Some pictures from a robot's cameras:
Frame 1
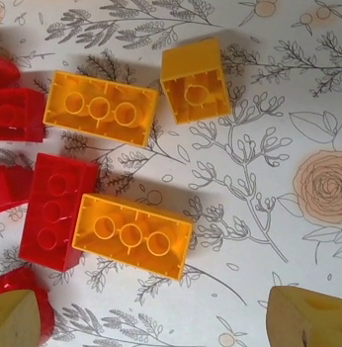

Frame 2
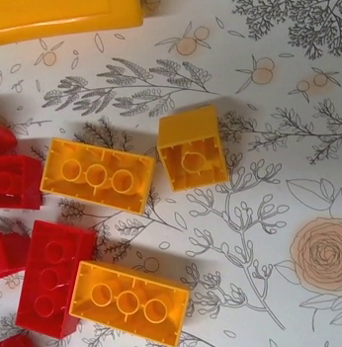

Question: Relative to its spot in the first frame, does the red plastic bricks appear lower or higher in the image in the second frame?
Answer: lower

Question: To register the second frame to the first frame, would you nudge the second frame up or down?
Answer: up

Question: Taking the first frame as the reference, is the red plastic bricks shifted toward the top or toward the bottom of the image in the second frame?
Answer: toward the bottom

